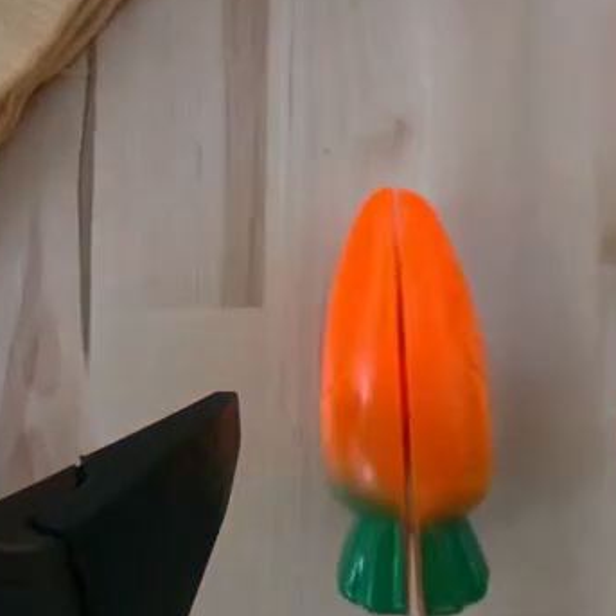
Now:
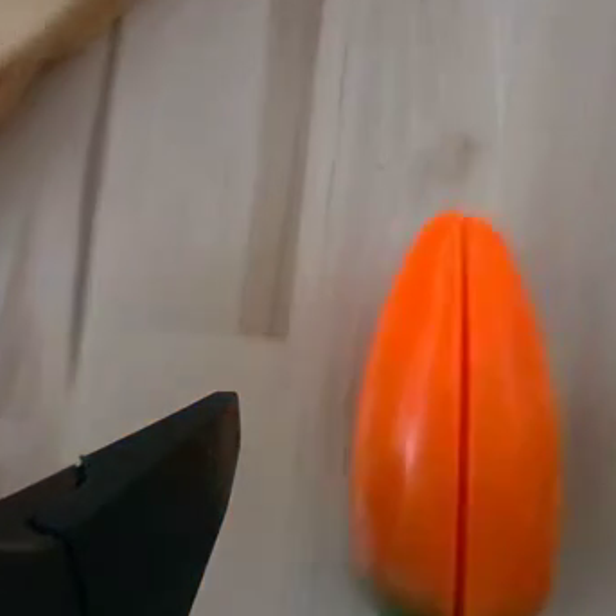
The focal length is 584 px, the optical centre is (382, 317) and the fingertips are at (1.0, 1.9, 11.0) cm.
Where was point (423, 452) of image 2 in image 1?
[374, 393]
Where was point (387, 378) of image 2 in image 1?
[342, 334]
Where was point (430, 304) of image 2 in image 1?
[372, 269]
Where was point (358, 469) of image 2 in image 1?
[325, 411]
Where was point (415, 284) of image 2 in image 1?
[360, 252]
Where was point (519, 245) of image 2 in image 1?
[448, 209]
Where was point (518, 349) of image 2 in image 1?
[447, 301]
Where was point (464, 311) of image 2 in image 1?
[399, 274]
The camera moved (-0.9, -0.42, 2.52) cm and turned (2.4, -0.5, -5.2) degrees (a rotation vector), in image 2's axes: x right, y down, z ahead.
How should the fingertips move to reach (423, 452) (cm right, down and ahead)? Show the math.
Match in image 1: (374, 393)
Lens distortion: small
Corrected for the turn = (374, 393) rotated by (-2.4, 0.5, 5.2) degrees = (371, 417)
Disparity in x = 371 - 423 = -52 px
Pixels from centre = 371 - 382 = -11 px
Depth = (focal length · move right - pixels from centre · move ahead) / disparity = (584 · (-0.9) - (-11) · 2.52) / (-52) = (-525.6 - (-27.72)) / (-52) = -497.88 / (-52) = 9.6 cm
Right of the camera = (x - centre x) · depth / focal length = (423 - 382) · 9.6 / 584 = 0.7 cm
Down from the camera = (y - centre y) · depth / focal length = (452 - 317) · 9.6 / 584 = 2.2 cm
Offset = (right, down, depth) - fingertips = (0.7, 2.2, 9.6) - (1.0, 1.9, 11.0) = (-0.3, 0.3, -1.4) cm
Would closing now pinch that exact spot? yes
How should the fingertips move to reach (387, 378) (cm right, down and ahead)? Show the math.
Match in image 1: (342, 334)
Lens distortion: small
Corrected for the turn = (342, 334) rotated by (-2.4, 0.5, 5.2) degrees = (345, 355)
Disparity in x = 345 - 387 = -42 px
Pixels from centre = 345 - 382 = -37 px
Depth = (focal length · move right - pixels from centre · move ahead) / disparity = (584 · (-0.9) - (-37) · 2.52) / (-42) = (-525.6 - (-93.24)) / (-42) = -432.36 / (-42) = 10.3 cm
Right of the camera = (x - centre x) · depth / focal length = (387 - 382) · 10.3 / 584 = 0.1 cm
Down from the camera = (y - centre y) · depth / focal length = (378 - 317) · 10.3 / 584 = 1.1 cm
Offset = (right, down, depth) - fingertips = (0.1, 1.1, 10.3) - (1.0, 1.9, 11.0) = (-0.9, -0.8, -0.7) cm
Would closing now pinch that exact spot? maybe
